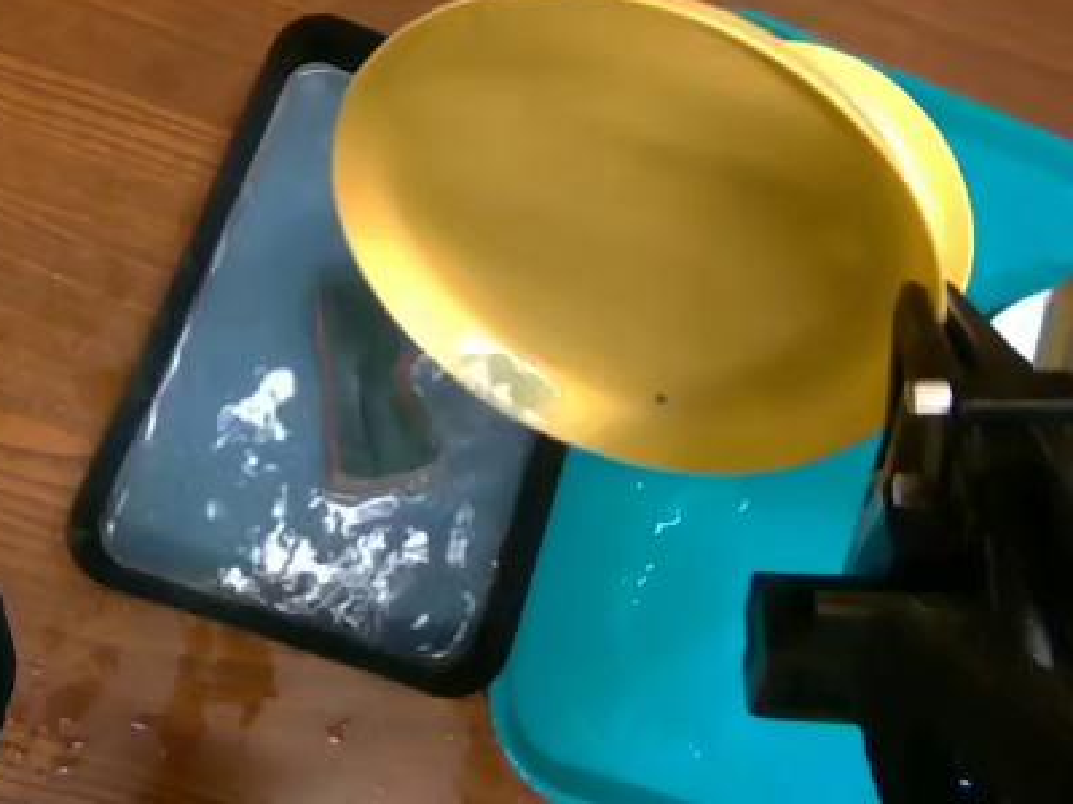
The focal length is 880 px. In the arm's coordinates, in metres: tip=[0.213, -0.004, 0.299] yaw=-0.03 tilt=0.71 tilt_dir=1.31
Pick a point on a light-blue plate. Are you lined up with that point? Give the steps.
Light-blue plate: pixel (620, 711)
Spot straight below the gripper: (298, 556)
Error right in the image ≈ 0.150 m
Error up in the image ≈ -0.068 m
Image right, in the arm's axes = (cos(yaw), sin(yaw)) = (cos(-0.03), sin(-0.03)) = (1.000, -0.030)
Image up, in the arm's axes = (-sin(yaw), cos(yaw)) = (0.030, 1.000)
Move = error right · image right + error up · image up = 0.150 · (1.000, -0.030) + (-0.068) · (0.030, 1.000) = (0.148, -0.073) m
New position = tip + move = (0.213, -0.004) + (0.148, -0.073) = (0.361, -0.077) m
Distance to move = √(0.148² + (-0.073)²) = 0.165 m
Lined up (within 0.02 m)? 0.165 ≥ 0.02, so no
